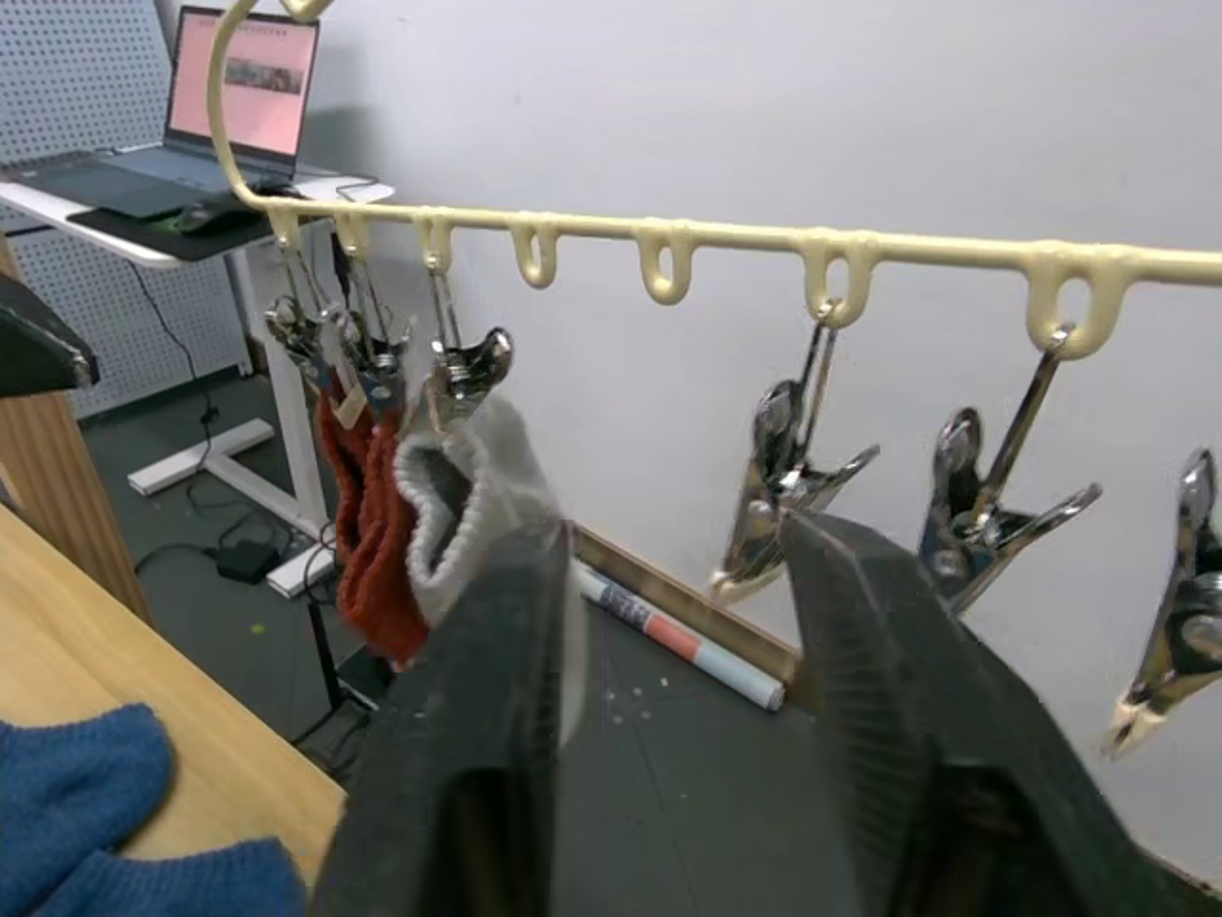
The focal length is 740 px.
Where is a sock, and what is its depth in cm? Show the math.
Position in the image: (249, 879)
Endpoints: (67, 878), (298, 878)
Size in pixels = 298 - 67 = 231 px
Actual size ≈ 8.7 cm
Depth = focal length · actual size / size in pixels = 740 · 8.7 / 231 = 27.9 cm
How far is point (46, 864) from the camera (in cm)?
29.1
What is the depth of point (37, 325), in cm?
13.5
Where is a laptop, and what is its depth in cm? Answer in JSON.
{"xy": [264, 75], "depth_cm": 119.2}
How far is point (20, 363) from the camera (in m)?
0.136
